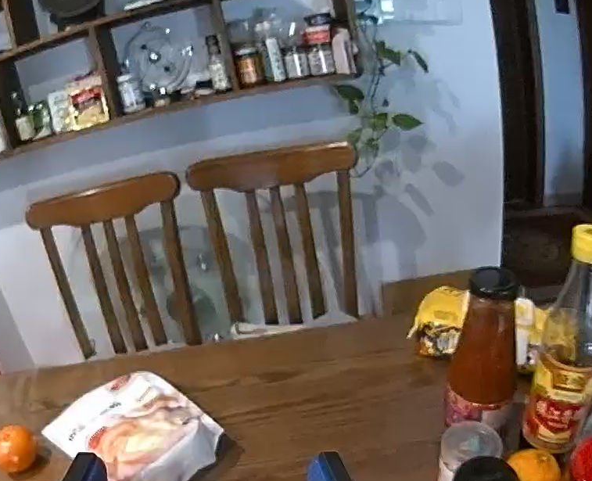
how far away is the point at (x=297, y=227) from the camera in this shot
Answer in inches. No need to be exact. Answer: 54 in from the camera.
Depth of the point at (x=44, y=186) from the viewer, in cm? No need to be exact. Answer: About 136 cm.
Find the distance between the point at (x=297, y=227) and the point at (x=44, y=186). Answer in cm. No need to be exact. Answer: roughly 79 cm
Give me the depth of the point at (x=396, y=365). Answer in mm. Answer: Close to 601 mm.
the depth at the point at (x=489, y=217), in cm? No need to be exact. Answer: The depth is 155 cm.
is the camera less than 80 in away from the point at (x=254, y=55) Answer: Yes.
